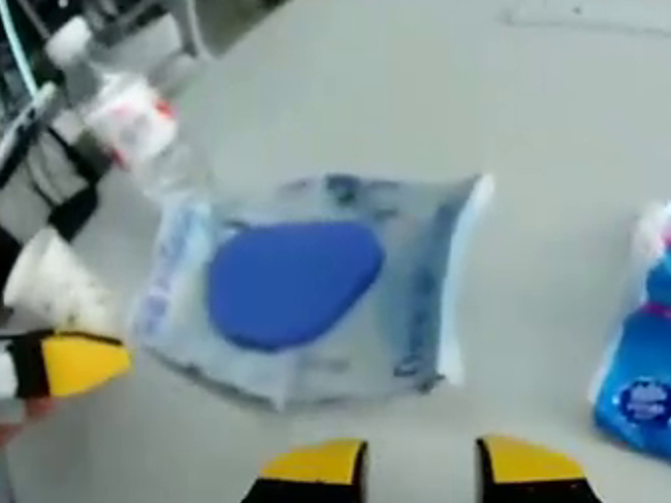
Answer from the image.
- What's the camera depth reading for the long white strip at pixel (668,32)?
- approx. 0.205 m
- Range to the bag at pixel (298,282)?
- approx. 0.205 m
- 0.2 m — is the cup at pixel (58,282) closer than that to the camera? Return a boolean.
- false
